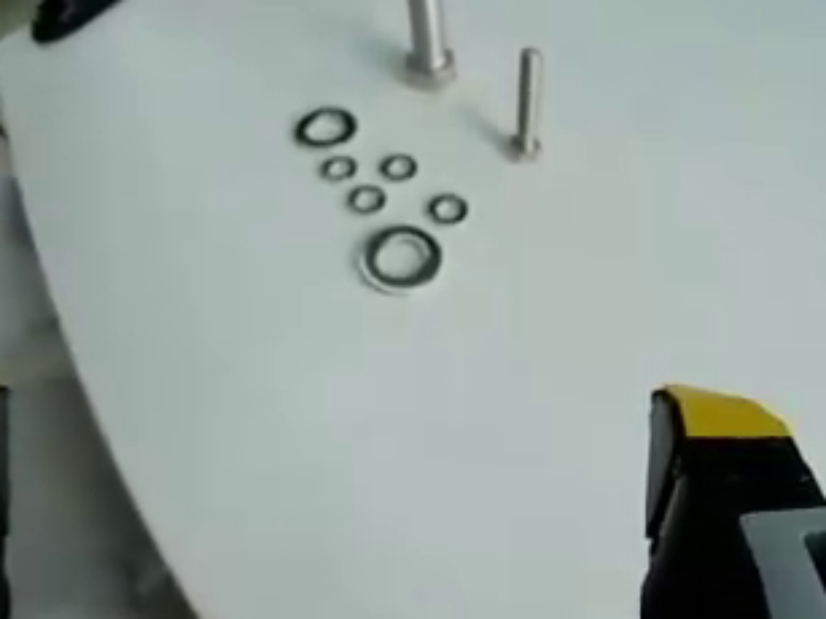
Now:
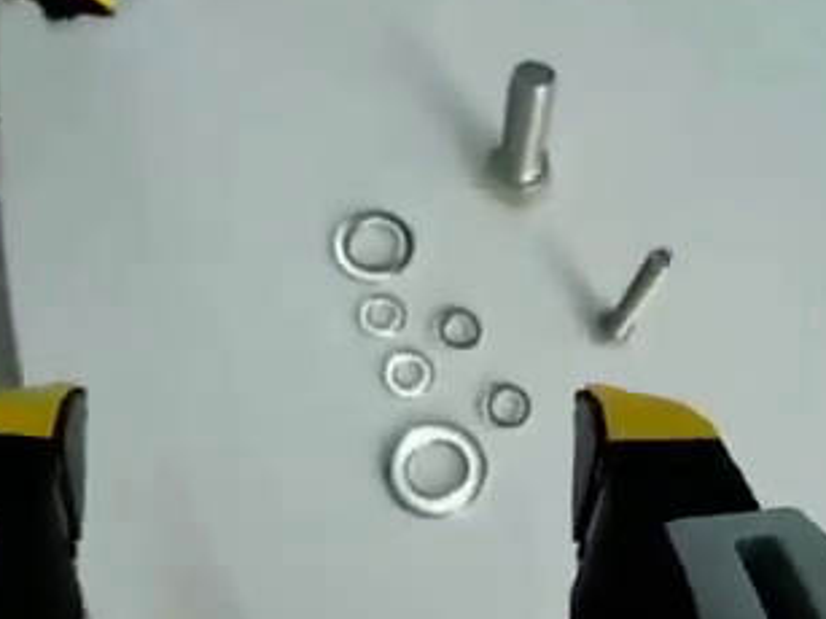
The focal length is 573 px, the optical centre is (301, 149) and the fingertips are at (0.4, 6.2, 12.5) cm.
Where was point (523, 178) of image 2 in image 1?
[433, 66]
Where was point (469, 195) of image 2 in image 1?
[395, 88]
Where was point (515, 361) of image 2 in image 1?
[448, 181]
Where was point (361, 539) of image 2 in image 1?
[345, 320]
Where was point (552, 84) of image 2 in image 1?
out of view
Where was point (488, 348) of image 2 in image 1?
[424, 176]
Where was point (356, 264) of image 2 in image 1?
[312, 142]
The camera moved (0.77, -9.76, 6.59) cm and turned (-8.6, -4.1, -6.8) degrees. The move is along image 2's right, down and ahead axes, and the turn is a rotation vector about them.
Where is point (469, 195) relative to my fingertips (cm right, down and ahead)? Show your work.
Same point in image 1: (395, 88)
Lens distortion: small
Without the rotation = (395, 88) rotated by (8.6, 4.1, 6.8) degrees = (453, 12)
Shift in y = 12 − 195 = -183 px
Pixels from centre = 12 − 149 = -137 px
Depth = (focal length × move down − pixels from centre × move ahead) ÷ shift = (573 × (-9.76) − (-137) × 6.59) ÷ (-183) = (-5592.48 − (-902.83)) ÷ (-183) = -4689.65 ÷ (-183) = 25.6 cm
Right of the camera ≈ 7.7 cm
Down from the camera ≈ 2.1 cm
Offset = (right, down, depth) − fingertips = (7.7, 2.1, 25.6) − (0.4, 6.2, 12.5) = (7.3, -4.1, 13.1) cm
Between the fingers? no
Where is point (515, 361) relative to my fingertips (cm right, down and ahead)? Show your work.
Same point in image 1: (448, 181)
Lens distortion: too large to triangulate
Depth by eye ≈ 19.9 cm
Right of the camera ≈ 8.2 cm
Down from the camera ≈ 8.2 cm
Offset = (right, down, depth) − fingertips = (8.2, 8.2, 19.9) − (0.4, 6.2, 12.5) = (7.8, 2.0, 7.4) cm
Between the fingers? no
